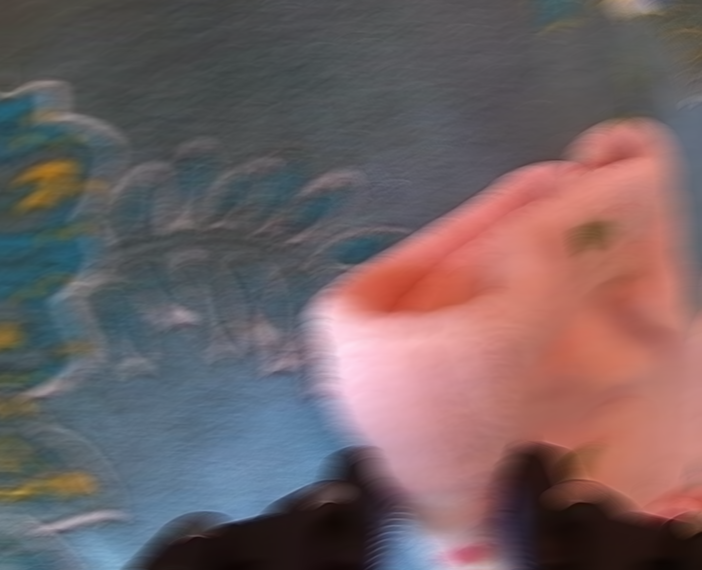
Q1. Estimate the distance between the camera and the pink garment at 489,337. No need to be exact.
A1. 84 millimeters from the camera.

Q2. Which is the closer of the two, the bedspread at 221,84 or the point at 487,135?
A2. The nearer one is the bedspread at 221,84.

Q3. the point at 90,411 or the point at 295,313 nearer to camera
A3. The point at 90,411, by the look of it.

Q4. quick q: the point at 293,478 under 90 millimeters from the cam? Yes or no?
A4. no

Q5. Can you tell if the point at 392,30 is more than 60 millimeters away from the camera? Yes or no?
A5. yes

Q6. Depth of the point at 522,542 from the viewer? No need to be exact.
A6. 65 millimeters, roughly.

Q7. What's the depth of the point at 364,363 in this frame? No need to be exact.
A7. I'd say 90 millimeters.

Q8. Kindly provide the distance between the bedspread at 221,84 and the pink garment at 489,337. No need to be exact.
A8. It's about 95 millimeters.

